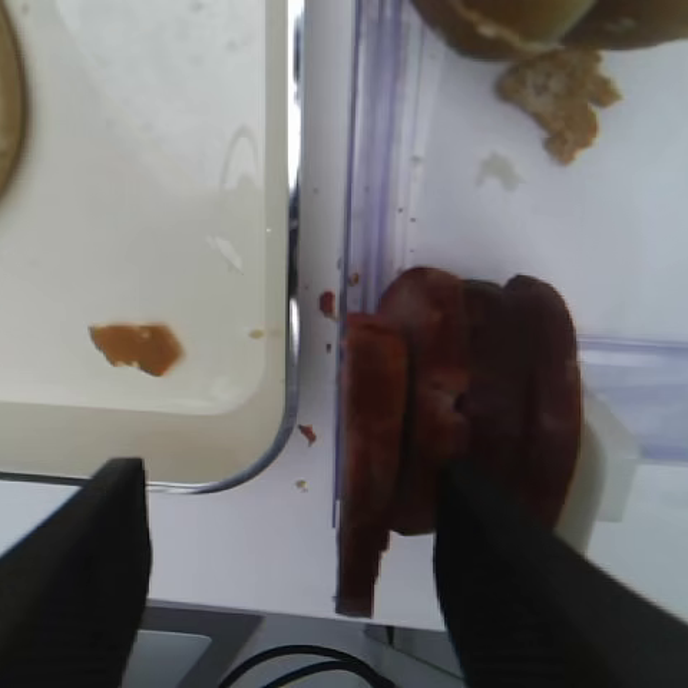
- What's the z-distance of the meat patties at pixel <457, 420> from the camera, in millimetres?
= 134
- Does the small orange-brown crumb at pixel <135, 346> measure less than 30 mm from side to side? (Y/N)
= Y
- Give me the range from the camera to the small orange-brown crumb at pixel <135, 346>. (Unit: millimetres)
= 198
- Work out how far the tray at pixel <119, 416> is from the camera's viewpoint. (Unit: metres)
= 0.21
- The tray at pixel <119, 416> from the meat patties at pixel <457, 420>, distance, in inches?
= 4
